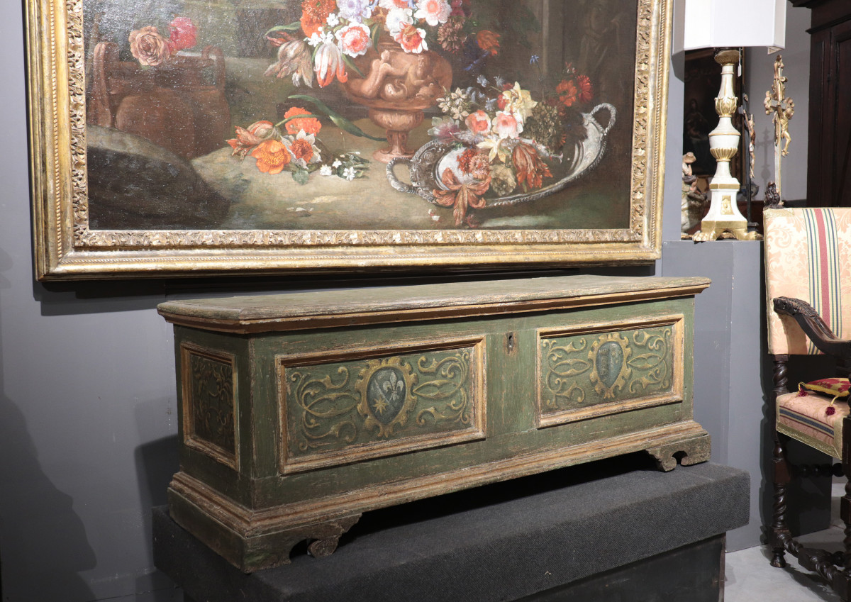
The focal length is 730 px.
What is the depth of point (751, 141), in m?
3.141
